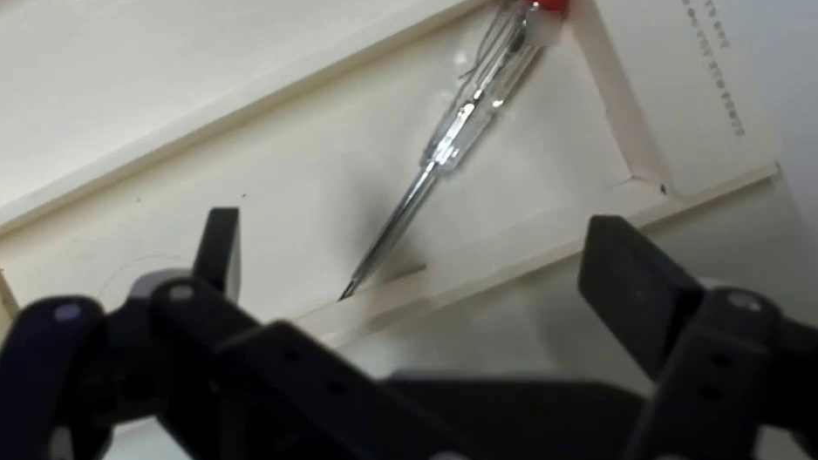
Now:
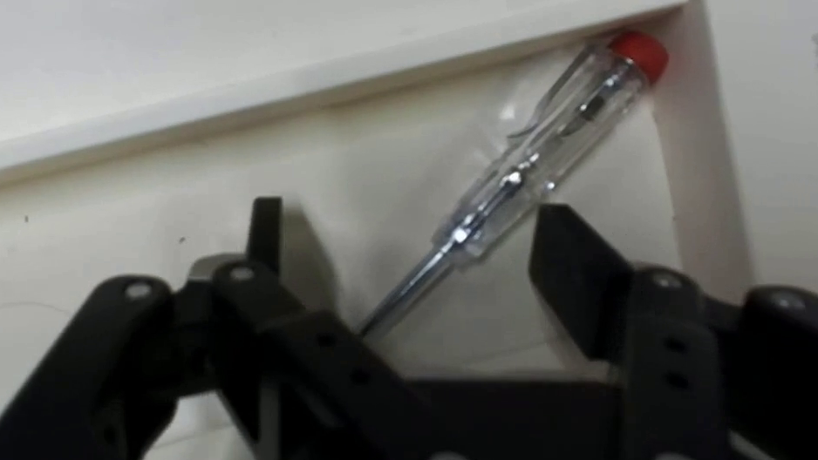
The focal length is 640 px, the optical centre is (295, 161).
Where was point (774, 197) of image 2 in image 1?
[659, 83]
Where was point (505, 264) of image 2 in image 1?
[478, 172]
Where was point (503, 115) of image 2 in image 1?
[457, 60]
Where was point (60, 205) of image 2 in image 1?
[159, 185]
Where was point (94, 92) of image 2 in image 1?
[165, 105]
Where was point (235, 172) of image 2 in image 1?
[271, 140]
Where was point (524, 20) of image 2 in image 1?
out of view
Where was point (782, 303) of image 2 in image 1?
on the gripper
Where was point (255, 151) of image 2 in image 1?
[282, 123]
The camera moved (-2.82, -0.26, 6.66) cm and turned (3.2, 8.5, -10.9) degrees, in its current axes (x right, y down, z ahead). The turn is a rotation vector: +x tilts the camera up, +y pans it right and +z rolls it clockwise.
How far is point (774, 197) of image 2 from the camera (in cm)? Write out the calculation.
Match in image 1: (659, 83)
Lens distortion: small
Corrected for the turn = (659, 83) rotated by (-3.2, -8.5, 10.9) degrees = (546, 180)
Shift in x = 546 - 774 = -228 px
Pixels from centre = 546 - 295 = 251 px
Depth = (focal length * move right - pixels from centre * move ahead) / shift = (640 * (-2.82) - 251 * 6.66) / (-228) = (-1804.8 - 1671.66) / (-228) = -3476.46 / (-228) = 15.2 cm
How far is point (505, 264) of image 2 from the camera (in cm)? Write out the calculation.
Match in image 1: (478, 172)
Lens distortion: small
Corrected for the turn = (478, 172) rotated by (-3.2, -8.5, 10.9) degrees = (371, 232)
Shift in x = 371 - 505 = -134 px
Pixels from centre = 371 - 295 = 76 px
Depth = (focal length * move right - pixels from centre * move ahead) / shift = (640 * (-2.82) - 76 * 6.66) / (-134) = (-1804.8 - 506.16) / (-134) = -2310.96 / (-134) = 17.2 cm
